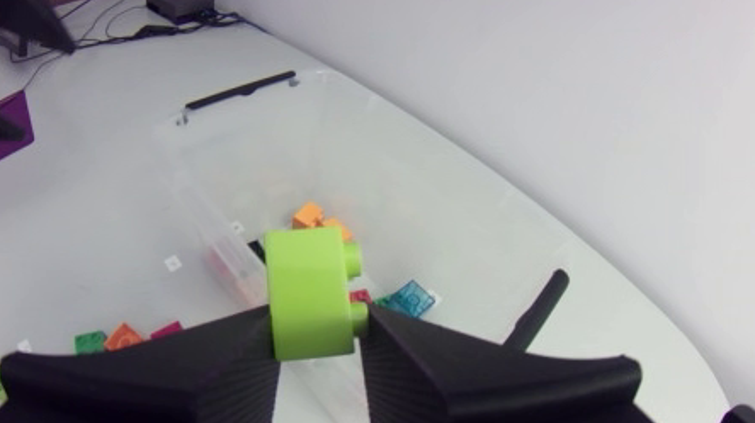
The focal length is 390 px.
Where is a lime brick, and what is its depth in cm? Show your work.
Position in the image: (310, 291)
Endpoints: (309, 226), (322, 358)
Size in pixels = √((322 - 309)² + (358 - 226)²) = 133 px
True size ≈ 3.3 cm
Depth = focal length × true size / size in pixels = 390 × 3.3 / 133 = 9.7 cm
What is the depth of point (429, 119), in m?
0.639
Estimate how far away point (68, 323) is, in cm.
32.3
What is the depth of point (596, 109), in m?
0.411
